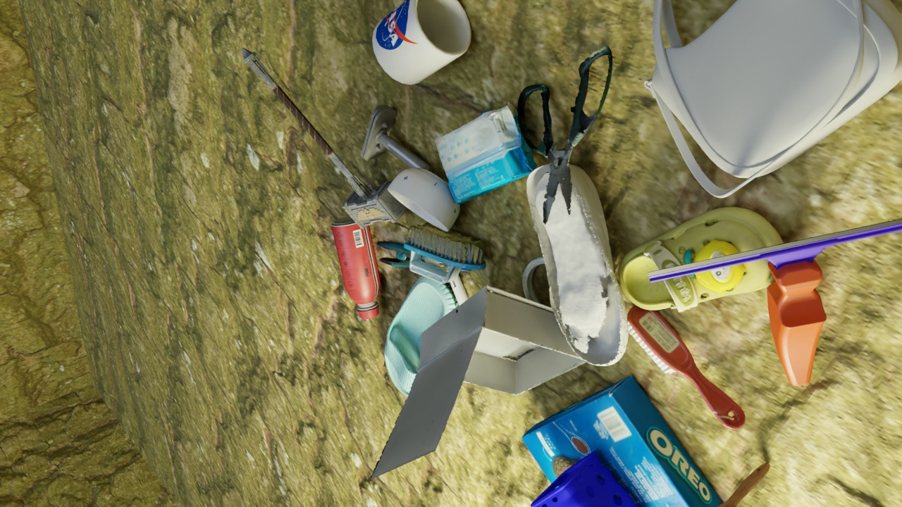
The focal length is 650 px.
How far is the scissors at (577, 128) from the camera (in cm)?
72.8
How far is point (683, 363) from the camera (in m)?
0.723
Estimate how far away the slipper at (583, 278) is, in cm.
76.5
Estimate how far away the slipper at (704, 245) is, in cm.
67.3
